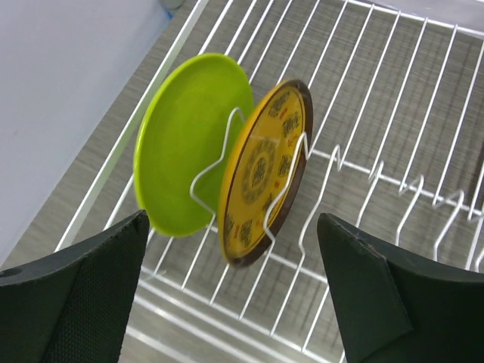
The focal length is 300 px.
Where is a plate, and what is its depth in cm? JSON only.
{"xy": [182, 131], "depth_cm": 21.4}
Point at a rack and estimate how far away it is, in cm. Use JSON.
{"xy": [409, 188], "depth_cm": 29.0}
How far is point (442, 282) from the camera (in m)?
0.061
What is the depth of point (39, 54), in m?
0.275
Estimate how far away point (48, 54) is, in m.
0.282
